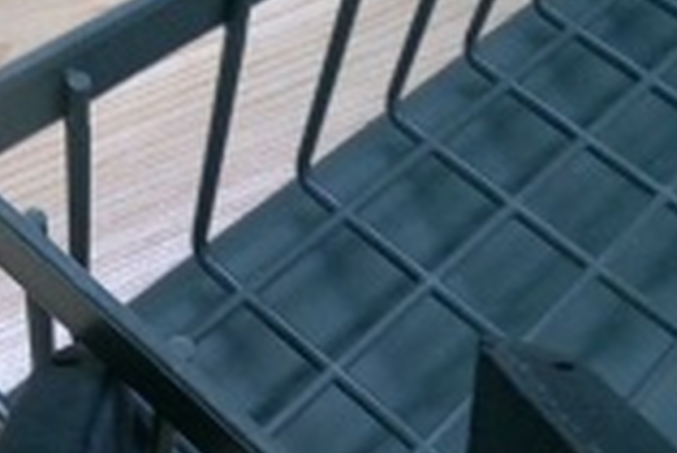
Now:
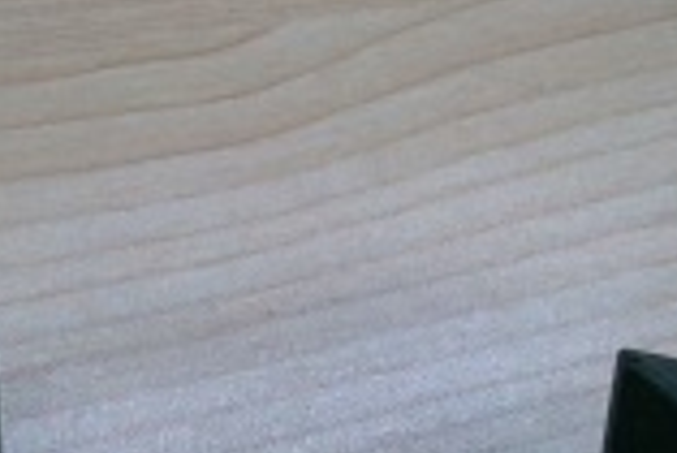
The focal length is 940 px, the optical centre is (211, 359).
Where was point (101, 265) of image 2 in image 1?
out of view
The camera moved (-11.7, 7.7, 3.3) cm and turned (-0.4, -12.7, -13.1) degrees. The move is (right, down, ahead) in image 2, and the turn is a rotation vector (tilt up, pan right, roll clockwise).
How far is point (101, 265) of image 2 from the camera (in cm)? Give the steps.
Match in image 1: out of view, so can't triangulate
Depth ≈ 12.7 cm
